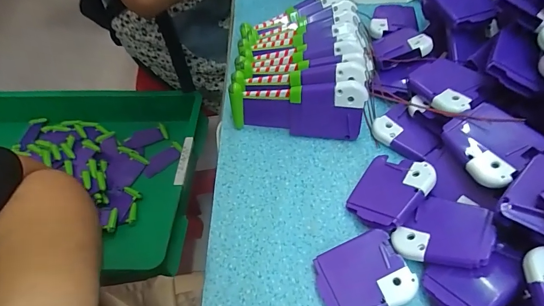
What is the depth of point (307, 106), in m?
0.292
